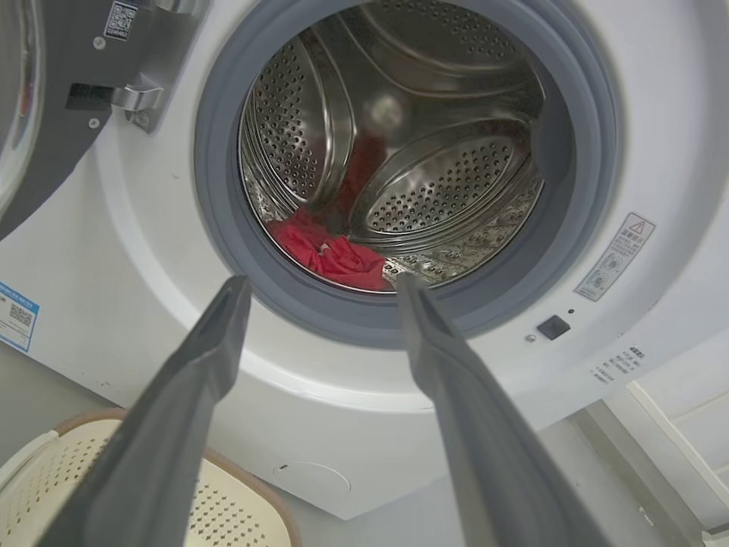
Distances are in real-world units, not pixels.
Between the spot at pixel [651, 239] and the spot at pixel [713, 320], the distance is 9.6 cm.
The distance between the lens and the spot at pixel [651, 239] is 32.2 cm.
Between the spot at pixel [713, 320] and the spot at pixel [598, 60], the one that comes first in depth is the spot at pixel [598, 60].
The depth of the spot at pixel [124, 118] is 29.1 cm.
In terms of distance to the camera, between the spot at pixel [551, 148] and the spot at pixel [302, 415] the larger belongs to the spot at pixel [302, 415].
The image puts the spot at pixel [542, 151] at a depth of 34.8 cm.
